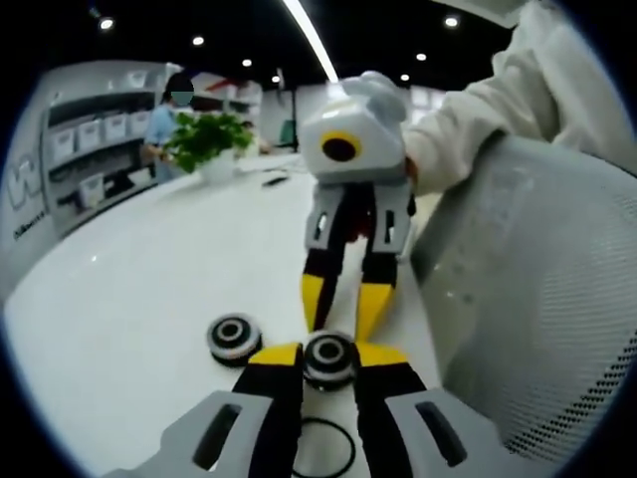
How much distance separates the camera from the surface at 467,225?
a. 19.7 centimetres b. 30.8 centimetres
a

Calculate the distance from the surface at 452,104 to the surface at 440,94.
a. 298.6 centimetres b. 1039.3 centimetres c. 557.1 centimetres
c

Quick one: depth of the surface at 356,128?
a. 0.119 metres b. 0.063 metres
a

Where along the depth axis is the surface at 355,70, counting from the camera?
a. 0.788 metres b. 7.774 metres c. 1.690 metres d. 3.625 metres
d

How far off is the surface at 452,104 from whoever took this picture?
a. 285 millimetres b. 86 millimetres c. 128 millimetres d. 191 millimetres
d

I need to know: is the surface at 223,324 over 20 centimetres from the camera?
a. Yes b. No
b

